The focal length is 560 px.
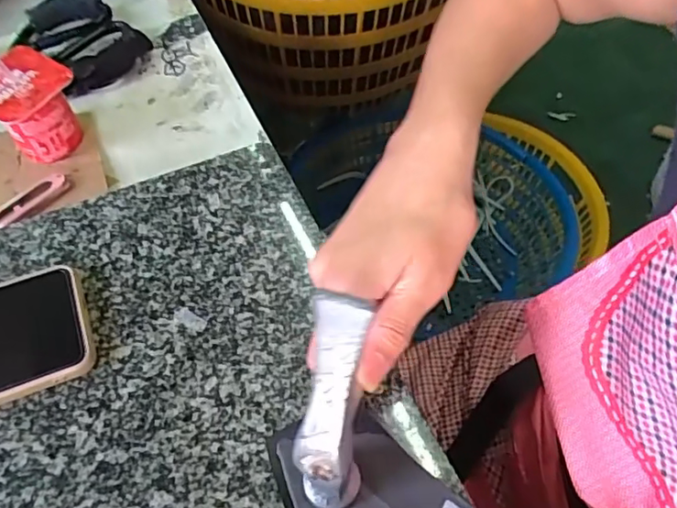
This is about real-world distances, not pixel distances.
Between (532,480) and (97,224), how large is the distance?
0.358 metres

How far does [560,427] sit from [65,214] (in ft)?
1.161

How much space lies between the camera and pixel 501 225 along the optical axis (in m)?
1.161

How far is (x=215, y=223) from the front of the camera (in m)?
0.394

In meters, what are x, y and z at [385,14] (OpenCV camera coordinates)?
(0.058, -0.297, 0.697)

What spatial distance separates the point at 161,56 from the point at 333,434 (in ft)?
1.375

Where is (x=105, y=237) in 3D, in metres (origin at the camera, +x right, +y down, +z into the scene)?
(-0.162, -0.012, 0.386)

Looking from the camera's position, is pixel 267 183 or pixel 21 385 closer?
pixel 21 385

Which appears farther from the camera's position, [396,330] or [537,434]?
[537,434]

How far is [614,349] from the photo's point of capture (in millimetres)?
312

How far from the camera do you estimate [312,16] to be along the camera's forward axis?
685 millimetres

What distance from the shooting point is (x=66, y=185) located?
420 millimetres

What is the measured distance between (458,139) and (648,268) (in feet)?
0.357

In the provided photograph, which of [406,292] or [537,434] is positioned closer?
[406,292]

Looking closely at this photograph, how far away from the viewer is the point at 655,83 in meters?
1.498

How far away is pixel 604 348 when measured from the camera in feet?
1.041

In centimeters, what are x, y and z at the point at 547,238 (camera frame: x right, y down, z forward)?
(40.7, -3.0, 111.6)

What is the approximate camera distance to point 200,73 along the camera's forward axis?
1.657ft

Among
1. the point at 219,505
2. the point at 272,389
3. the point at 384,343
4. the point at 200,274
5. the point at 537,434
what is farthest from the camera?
the point at 537,434

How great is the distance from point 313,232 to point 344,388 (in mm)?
187

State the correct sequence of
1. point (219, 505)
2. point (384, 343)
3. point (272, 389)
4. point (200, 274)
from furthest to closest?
1. point (200, 274)
2. point (272, 389)
3. point (219, 505)
4. point (384, 343)

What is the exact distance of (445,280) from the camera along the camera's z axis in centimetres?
27.5

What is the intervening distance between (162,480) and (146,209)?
18.7 cm
